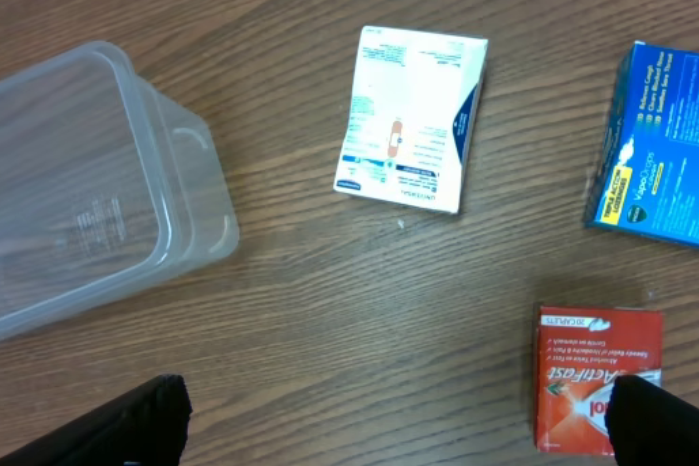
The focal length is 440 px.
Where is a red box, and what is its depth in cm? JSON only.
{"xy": [600, 343], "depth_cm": 26.1}
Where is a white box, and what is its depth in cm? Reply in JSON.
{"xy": [418, 75], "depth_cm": 27.6}
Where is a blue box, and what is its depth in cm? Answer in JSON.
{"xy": [692, 98], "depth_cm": 25.7}
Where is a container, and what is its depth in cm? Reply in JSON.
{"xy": [98, 215], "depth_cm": 35.0}
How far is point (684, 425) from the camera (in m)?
0.069
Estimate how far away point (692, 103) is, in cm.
25.7
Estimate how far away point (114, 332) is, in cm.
34.5
